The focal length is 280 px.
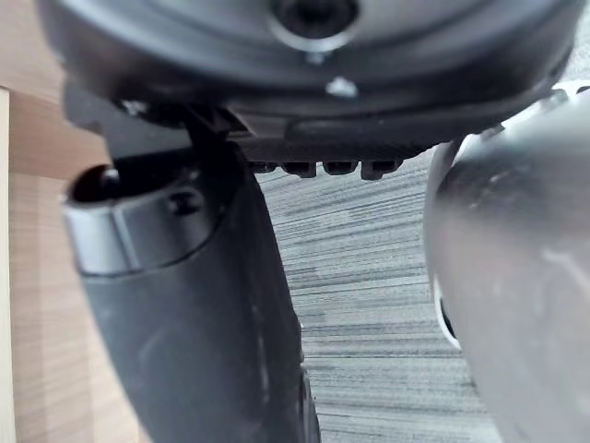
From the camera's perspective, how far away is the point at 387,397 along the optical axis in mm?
588

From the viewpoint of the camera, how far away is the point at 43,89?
1.248ft

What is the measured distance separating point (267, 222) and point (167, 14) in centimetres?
4.6

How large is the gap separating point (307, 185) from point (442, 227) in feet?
1.988

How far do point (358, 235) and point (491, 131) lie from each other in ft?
1.765

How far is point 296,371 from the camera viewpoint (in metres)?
0.080

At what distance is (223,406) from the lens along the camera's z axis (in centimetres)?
5.6

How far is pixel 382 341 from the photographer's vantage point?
596 millimetres

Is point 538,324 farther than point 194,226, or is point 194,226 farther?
point 538,324

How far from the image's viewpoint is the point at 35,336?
397mm

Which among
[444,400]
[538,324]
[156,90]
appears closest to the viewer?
[156,90]

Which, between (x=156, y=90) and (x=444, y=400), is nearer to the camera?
(x=156, y=90)

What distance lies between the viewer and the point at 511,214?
0.073m

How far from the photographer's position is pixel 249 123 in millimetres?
63

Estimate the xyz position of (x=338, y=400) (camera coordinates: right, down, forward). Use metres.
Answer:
(0.088, 0.399, 0.641)

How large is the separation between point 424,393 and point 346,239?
0.344 m

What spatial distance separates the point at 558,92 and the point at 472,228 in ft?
0.221

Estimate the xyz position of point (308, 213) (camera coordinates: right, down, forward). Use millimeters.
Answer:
(19, -30, 689)

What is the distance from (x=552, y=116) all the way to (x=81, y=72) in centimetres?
12.7

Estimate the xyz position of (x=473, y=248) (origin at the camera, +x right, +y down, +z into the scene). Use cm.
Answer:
(5.3, 0.7, 8.6)

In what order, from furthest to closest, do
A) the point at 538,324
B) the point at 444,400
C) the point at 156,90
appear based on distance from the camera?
the point at 444,400, the point at 538,324, the point at 156,90

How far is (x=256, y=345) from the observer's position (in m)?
0.063

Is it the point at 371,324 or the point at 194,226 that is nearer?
the point at 194,226
